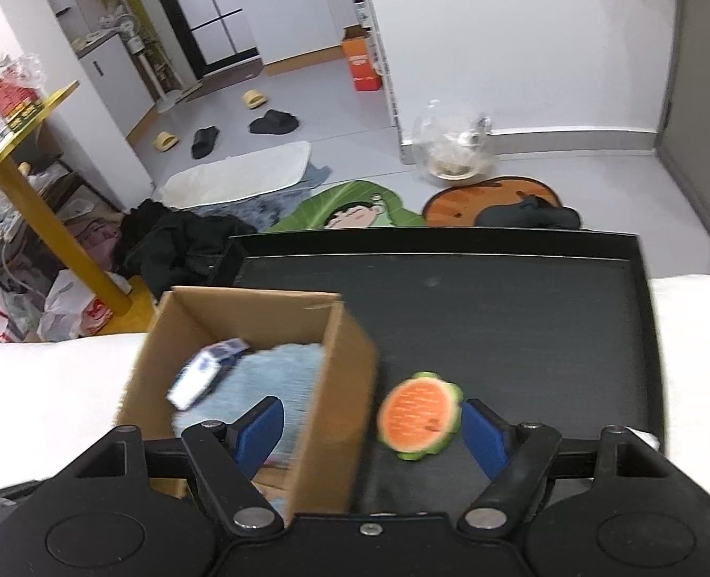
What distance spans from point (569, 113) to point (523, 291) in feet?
3.448

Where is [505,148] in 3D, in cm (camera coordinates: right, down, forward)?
(47.5, -45.3, 114.2)

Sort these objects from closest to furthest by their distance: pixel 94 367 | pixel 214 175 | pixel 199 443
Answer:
1. pixel 199 443
2. pixel 94 367
3. pixel 214 175

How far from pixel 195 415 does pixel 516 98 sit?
117.9cm

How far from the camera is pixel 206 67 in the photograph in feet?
8.323

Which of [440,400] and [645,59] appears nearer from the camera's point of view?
[440,400]

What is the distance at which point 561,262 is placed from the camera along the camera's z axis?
1.060 feet

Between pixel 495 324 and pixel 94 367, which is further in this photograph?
pixel 94 367

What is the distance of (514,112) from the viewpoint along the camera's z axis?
3.484 ft

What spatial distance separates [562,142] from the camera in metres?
1.099

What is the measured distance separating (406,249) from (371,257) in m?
0.037

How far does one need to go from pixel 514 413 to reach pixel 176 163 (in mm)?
1902

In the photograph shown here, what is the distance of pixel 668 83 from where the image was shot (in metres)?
0.832

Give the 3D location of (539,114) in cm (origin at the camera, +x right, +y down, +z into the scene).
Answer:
(56.9, -55.4, 105.1)

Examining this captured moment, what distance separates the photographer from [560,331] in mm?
290

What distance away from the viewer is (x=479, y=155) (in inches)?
40.54

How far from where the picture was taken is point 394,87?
1042 millimetres

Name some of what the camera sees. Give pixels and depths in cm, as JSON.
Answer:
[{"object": "blue-and-white tissue pack", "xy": [205, 377], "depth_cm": 26.2}, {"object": "black tray", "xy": [519, 300], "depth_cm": 31.7}, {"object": "cardboard box", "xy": [345, 384], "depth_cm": 24.5}, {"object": "watermelon-slice soft toy", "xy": [419, 416], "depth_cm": 25.9}, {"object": "fluffy light-blue cloth", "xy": [276, 379], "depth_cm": 25.9}]
